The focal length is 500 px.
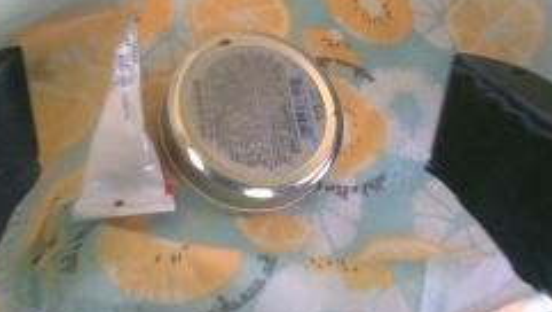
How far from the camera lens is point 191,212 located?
18.5 cm

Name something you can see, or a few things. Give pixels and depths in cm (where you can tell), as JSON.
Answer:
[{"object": "round gold-rimmed tin", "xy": [250, 122], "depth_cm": 18.5}, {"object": "small white tube", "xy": [120, 143], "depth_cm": 16.3}, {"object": "fruit-print bag", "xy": [356, 306]}]

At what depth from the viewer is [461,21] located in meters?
0.27

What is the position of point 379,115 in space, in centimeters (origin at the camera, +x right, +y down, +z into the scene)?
(4.5, -1.8, 23.1)

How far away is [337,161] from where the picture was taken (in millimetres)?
216

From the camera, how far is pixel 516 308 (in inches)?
8.42

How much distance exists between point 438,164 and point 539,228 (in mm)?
27

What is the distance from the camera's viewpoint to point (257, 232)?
7.60 inches

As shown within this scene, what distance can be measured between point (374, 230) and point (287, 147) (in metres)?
0.05

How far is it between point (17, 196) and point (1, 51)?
0.03m

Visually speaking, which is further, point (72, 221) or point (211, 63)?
point (211, 63)

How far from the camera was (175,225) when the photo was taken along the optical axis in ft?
0.59

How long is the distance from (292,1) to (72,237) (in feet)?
0.51

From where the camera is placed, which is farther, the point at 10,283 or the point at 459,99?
the point at 10,283

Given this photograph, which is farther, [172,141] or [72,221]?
[172,141]

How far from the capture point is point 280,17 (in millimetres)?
235

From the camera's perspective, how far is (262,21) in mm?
231

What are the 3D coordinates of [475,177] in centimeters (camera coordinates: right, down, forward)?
(3.6, 0.4, 9.9)
